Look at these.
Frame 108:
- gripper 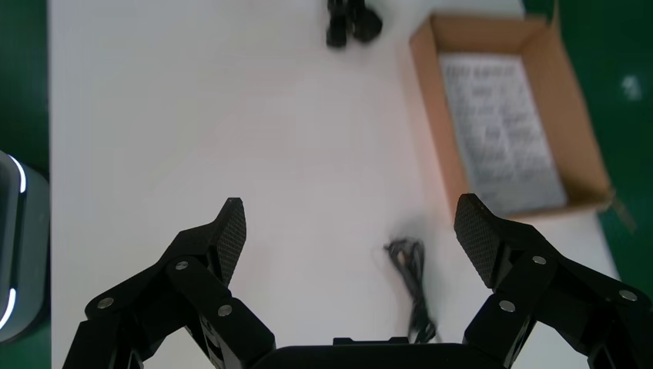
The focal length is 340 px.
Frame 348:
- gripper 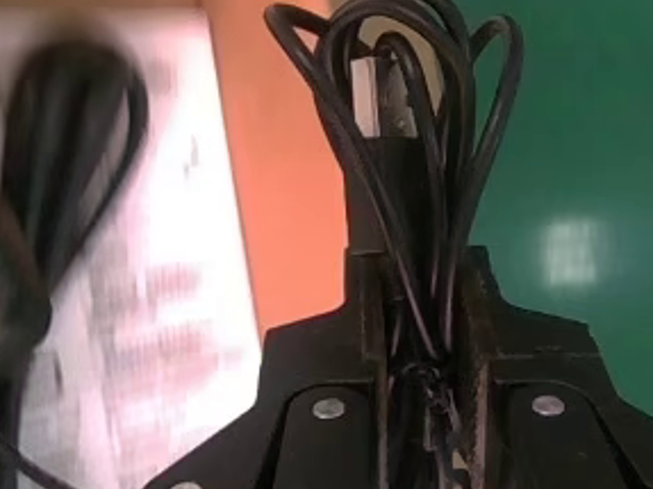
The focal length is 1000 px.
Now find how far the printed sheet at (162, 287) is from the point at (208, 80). 8.0 centimetres
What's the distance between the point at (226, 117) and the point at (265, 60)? 3.1 centimetres
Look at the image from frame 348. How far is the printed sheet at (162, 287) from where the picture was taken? 35.1 centimetres
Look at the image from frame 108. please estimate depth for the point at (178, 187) 31.5 centimetres
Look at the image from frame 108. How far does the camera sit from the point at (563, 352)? 38.1 centimetres
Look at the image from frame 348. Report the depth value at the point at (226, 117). 37.1 centimetres
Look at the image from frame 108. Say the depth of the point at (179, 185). 31.5 centimetres
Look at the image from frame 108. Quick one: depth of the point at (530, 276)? 9.0 centimetres
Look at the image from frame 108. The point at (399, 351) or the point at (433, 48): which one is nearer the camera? the point at (399, 351)
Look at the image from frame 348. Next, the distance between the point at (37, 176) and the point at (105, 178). 2.6 centimetres
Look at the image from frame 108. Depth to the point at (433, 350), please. 6.8 centimetres
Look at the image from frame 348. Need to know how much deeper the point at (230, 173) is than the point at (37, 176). 6.3 centimetres
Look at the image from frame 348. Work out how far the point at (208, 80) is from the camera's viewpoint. 37.3 centimetres
